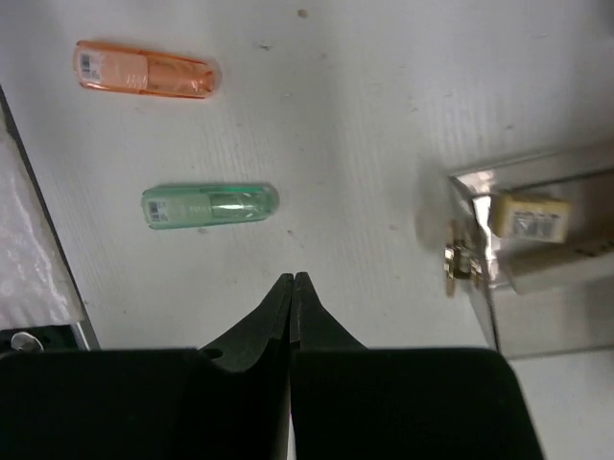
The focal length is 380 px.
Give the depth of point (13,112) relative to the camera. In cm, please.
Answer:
Close to 25.2 cm.
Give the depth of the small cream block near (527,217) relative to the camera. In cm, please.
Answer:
Close to 19.7 cm.
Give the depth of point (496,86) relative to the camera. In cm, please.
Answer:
Close to 19.5 cm.
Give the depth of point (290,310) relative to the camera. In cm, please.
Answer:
Close to 10.4 cm.
